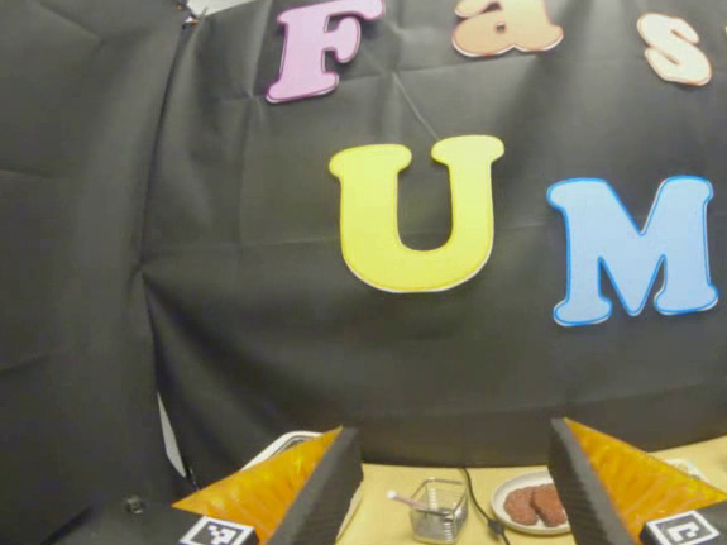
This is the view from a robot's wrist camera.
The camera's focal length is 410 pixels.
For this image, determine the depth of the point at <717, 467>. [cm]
Depth: 51 centimeters.

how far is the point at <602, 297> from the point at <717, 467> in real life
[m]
My estimate is 0.54 meters.

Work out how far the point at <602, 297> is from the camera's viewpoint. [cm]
About 72 centimeters from the camera.

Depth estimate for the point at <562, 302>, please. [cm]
75 centimeters from the camera.

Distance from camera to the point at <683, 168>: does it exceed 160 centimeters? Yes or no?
no

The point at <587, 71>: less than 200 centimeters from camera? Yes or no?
yes

